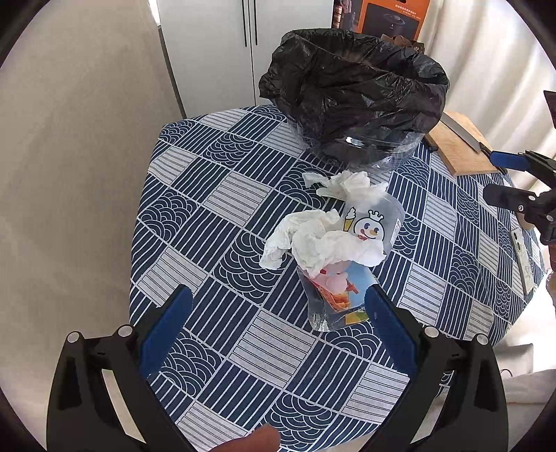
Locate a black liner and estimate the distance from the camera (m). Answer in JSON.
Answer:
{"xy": [354, 87], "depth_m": 0.171}

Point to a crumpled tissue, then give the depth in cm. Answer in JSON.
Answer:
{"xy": [348, 184], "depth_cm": 24.3}

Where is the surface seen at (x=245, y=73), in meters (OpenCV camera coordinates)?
(-0.201, -0.971, 1.100)

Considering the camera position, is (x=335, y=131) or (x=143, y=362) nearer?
(x=143, y=362)

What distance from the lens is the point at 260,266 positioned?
0.232m

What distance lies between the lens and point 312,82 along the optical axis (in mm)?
198

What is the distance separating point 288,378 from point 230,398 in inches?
2.87

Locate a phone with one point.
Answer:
(521, 254)

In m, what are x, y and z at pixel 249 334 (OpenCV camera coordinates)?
(-0.031, 0.122, 0.218)

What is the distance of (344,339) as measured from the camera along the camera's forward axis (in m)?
0.214

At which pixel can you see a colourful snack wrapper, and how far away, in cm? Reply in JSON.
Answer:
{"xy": [337, 295], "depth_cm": 21.4}

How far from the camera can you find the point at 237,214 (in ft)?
0.940

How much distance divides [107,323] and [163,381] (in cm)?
28.6

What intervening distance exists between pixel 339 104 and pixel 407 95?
7.6 cm

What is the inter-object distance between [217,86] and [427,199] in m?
1.368

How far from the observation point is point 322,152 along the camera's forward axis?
28.3cm

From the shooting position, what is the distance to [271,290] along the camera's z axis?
0.792ft

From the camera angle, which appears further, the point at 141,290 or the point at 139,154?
the point at 139,154

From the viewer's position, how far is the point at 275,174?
1.040 feet

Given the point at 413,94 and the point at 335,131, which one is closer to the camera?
the point at 413,94

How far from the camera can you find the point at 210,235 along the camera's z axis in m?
0.272
